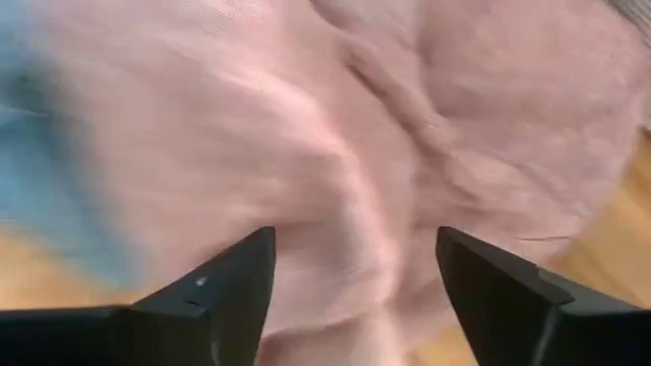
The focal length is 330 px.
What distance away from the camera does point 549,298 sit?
0.061 meters

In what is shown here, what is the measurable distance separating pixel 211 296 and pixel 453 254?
0.217 ft

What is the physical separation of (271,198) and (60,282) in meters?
0.166

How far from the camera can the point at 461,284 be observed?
9.1 centimetres

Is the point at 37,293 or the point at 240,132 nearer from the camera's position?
the point at 240,132

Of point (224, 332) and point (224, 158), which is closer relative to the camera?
point (224, 332)

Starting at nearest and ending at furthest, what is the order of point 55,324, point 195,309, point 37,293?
point 55,324 < point 195,309 < point 37,293

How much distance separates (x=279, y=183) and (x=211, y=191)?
3.5 centimetres

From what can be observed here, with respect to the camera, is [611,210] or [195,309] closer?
[195,309]

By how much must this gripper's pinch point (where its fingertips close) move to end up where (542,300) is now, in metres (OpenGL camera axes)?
(0.029, -0.003, 0.048)

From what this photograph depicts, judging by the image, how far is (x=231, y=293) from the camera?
2.73 inches

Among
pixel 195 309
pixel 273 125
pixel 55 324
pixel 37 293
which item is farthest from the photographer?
pixel 37 293

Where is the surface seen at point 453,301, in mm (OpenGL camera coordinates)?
(36, -35, -97)

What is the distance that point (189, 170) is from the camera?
163 mm

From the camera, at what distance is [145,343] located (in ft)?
0.140

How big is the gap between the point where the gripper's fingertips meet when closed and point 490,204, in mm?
147

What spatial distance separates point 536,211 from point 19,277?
349mm

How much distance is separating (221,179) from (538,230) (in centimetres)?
20.9

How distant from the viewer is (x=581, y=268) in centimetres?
22.3

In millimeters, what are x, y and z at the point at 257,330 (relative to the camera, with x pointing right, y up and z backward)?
(-19, -39, -87)

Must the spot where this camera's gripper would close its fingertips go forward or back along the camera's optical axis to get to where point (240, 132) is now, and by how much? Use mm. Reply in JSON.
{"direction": "forward", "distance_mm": 47}

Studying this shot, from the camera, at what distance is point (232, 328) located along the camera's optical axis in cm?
7.0

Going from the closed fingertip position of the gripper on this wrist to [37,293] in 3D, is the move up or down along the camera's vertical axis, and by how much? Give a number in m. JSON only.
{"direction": "down", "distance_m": 0.053}

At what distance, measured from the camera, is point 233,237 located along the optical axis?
0.166 m

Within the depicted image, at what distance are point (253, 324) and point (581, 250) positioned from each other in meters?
0.238

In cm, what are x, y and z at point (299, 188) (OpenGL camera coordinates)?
(-1.5, -0.2, -16.2)

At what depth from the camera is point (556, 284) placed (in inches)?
2.65
